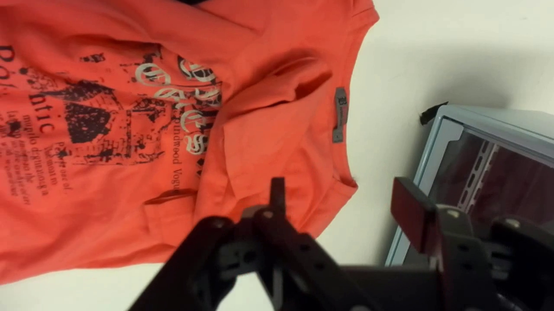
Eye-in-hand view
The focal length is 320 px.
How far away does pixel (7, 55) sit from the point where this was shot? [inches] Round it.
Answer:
9 inches, roughly.
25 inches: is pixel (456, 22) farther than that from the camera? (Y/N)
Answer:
N
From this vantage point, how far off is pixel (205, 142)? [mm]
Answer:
I'd say 329 millimeters.
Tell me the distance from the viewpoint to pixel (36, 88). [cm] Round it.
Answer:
Somewhere near 23 centimeters.
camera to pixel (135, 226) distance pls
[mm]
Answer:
331 millimeters or so.
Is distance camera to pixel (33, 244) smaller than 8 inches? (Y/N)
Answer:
N
